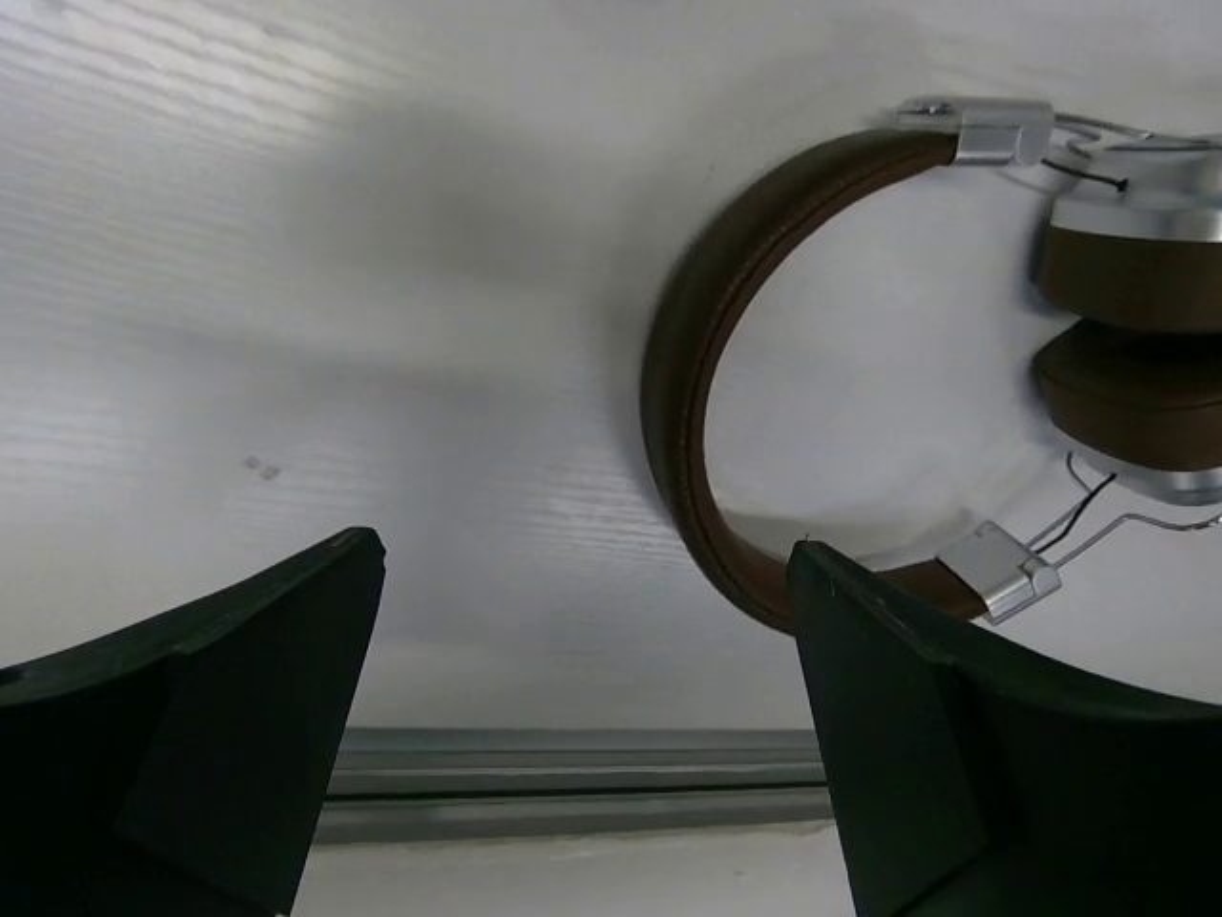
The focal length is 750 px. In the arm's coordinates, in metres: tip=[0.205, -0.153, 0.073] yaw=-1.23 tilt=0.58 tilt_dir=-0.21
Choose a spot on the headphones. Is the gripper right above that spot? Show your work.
Headphones: at (1131, 247)
Spot straight below the gripper: (510, 434)
Error right in the picture: about 0.164 m
Error up in the picture: about 0.051 m
Picture right, in the arm's axes = (cos(yaw), sin(yaw)) = (cos(-1.23), sin(-1.23)) = (0.334, -0.942)
Picture up, in the arm's axes = (-sin(yaw), cos(yaw)) = (0.942, 0.334)
Move = error right * picture right + error up * picture up = 0.164 * (0.334, -0.942) + 0.051 * (0.942, 0.334) = (0.103, -0.137) m
Goal = tip + move = (0.205, -0.153) + (0.103, -0.137) = (0.308, -0.290) m
Length of the move = sqrt(0.103^2 + (-0.137)^2) = 0.171 m
Lined up (within 0.02 m)? 0.171 >= 0.02, so no
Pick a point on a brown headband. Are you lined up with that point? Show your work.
Brown headband: at (804, 191)
Spot straight below the gripper: (510, 434)
Error right in the picture: about 0.068 m
Error up in the picture: about 0.065 m
Picture right, in the arm's axes = (cos(yaw), sin(yaw)) = (cos(-1.23), sin(-1.23)) = (0.334, -0.942)
Picture up, in the arm's axes = (-sin(yaw), cos(yaw)) = (0.942, 0.334)
Move = error right * picture right + error up * picture up = 0.068 * (0.334, -0.942) + 0.065 * (0.942, 0.334) = (0.084, -0.042) m
Goal = tip + move = (0.205, -0.153) + (0.084, -0.042) = (0.289, -0.195) m
Length of the move = sqrt(0.084^2 + (-0.042)^2) = 0.094 m
Lined up (within 0.02 m)? 0.094 >= 0.02, so no
